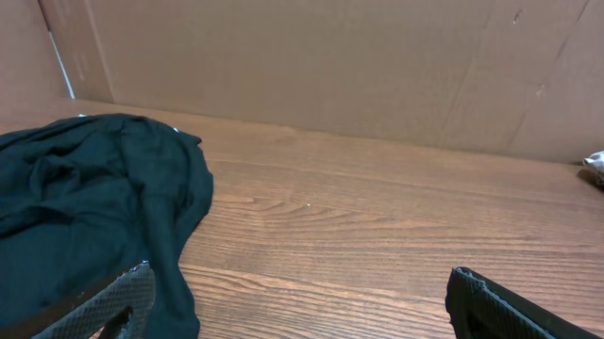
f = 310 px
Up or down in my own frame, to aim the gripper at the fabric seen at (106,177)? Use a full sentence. In the gripper's frame, pointing straight at the fabric seen at (106,177) requires the gripper to move down.
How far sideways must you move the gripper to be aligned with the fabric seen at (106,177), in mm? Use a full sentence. Seen from the wrist camera, the fabric seen at (106,177) is offset from the fingertips by 222 mm to the left.
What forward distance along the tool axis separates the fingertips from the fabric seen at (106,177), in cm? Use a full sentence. Depth-wise, along the approach, the fabric seen at (106,177) lies in front of the fingers by 23.4 cm.
